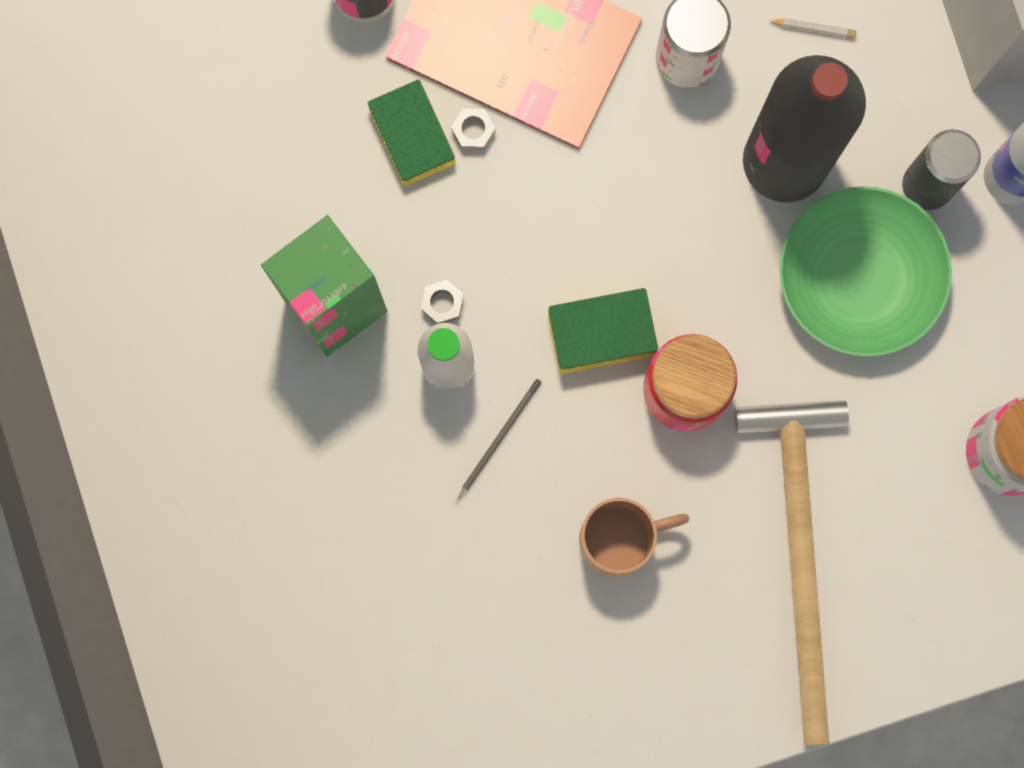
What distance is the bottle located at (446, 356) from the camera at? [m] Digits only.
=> 2.01
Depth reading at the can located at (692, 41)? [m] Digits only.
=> 2.08
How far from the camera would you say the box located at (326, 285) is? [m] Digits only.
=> 1.96
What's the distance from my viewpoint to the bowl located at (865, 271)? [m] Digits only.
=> 2.17
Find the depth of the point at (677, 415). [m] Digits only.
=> 2.06
